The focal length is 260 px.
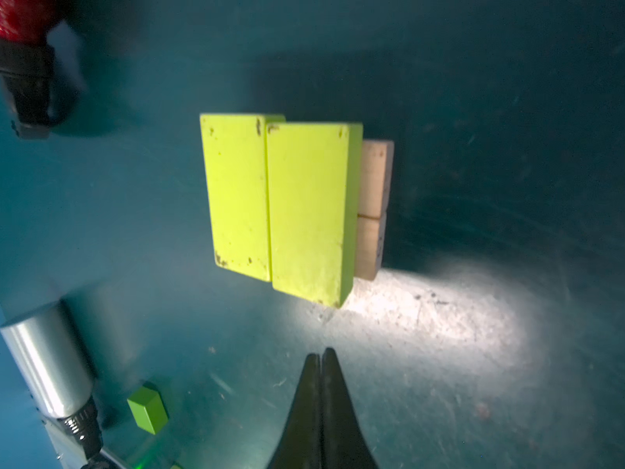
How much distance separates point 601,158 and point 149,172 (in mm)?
210

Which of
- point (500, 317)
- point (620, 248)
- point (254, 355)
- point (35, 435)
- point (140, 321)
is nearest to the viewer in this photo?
point (620, 248)

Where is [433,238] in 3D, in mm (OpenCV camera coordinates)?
(47, 1, 102)

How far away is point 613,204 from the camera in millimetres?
76

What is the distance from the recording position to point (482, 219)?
0.093 metres

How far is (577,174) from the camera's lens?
0.078m

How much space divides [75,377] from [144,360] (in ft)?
0.403

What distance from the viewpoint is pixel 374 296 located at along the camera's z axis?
12.2cm

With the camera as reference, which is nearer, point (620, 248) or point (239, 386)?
point (620, 248)

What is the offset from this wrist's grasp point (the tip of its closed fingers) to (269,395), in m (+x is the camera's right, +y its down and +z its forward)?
(-0.028, 0.056, 0.085)

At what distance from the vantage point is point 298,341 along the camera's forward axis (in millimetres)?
154

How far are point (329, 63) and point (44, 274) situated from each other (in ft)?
1.278

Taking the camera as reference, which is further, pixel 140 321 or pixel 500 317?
pixel 140 321

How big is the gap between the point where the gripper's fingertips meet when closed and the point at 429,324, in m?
0.054

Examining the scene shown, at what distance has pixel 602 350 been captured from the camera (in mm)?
90

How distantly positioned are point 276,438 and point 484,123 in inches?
8.51

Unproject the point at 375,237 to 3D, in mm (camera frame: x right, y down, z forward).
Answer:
(23, 1, 98)

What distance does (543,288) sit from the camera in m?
0.092

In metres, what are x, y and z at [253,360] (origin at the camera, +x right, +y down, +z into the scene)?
(-0.039, 0.076, 0.179)

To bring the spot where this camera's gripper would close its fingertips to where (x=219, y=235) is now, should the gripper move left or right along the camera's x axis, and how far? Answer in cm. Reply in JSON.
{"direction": "left", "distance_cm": 3.9}

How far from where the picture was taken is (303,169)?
84 mm

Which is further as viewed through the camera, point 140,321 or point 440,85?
point 140,321

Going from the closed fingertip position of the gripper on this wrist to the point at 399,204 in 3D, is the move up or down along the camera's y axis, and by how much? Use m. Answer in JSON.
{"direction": "up", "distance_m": 0.055}

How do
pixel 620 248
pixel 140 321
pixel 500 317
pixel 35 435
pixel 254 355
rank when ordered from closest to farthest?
pixel 620 248 → pixel 500 317 → pixel 254 355 → pixel 140 321 → pixel 35 435

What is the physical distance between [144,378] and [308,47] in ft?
1.006

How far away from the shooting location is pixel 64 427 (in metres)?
0.308

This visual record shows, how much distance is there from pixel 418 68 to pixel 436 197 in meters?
0.042
